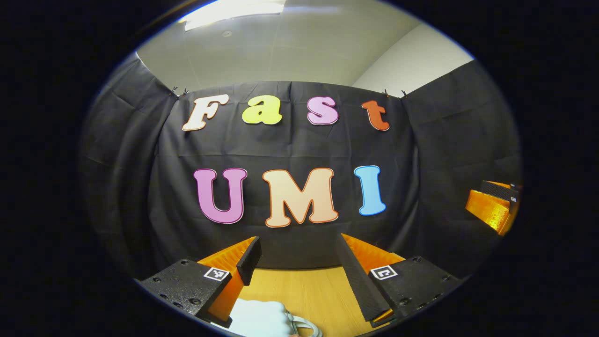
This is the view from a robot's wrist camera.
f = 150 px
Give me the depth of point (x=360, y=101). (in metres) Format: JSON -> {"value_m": 0.813}
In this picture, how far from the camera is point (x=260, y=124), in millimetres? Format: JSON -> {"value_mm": 728}
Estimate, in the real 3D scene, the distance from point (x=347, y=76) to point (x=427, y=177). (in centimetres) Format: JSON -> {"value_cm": 198.8}
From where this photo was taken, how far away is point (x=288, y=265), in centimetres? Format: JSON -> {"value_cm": 61.3}
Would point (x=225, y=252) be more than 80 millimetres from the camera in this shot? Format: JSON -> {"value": true}
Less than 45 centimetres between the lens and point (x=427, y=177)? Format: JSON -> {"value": false}
